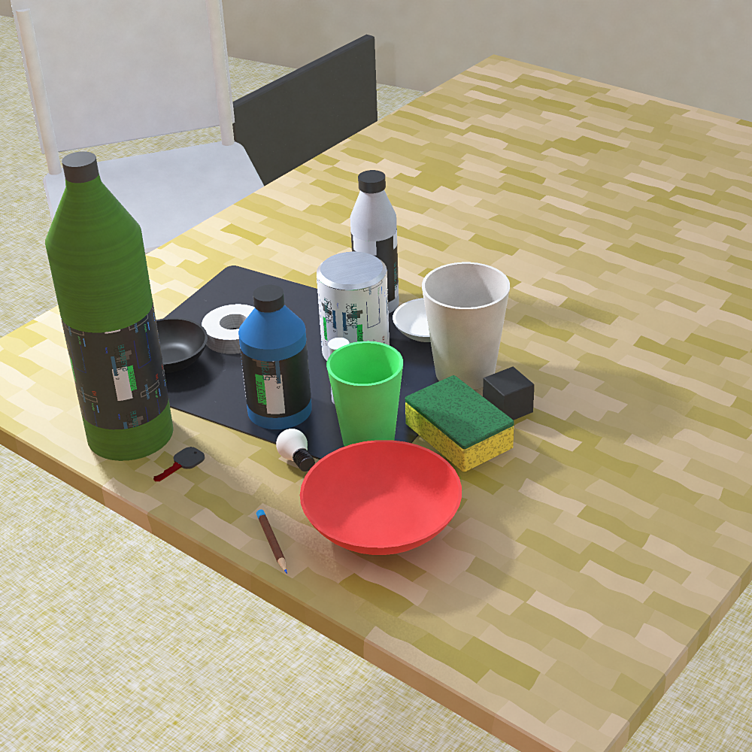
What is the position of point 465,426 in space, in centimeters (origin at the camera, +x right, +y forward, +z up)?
(8.7, 126.2, -4.9)

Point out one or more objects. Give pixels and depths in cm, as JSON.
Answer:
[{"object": "bulb", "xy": [295, 448], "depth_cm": 126.1}, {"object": "bowl", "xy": [380, 496], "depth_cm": 123.3}]

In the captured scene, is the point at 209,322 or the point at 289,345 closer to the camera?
the point at 289,345

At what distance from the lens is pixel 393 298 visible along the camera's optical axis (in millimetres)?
1485

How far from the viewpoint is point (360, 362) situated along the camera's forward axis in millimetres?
1286

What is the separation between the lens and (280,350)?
1269mm

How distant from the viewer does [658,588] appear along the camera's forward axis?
113.0cm

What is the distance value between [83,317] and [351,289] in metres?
0.28

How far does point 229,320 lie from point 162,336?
0.08 metres

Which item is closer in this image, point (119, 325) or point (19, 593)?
point (119, 325)

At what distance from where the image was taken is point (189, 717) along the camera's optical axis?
2169mm

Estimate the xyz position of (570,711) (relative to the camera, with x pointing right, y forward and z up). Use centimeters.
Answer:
(15.4, 102.6, -26.5)

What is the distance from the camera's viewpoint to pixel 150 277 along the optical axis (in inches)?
62.06

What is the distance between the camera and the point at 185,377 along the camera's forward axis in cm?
140.4

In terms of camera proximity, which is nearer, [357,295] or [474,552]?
[474,552]

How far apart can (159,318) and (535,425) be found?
467mm

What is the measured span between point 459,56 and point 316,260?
261.0 cm

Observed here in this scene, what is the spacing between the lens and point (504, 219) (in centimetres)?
166.2
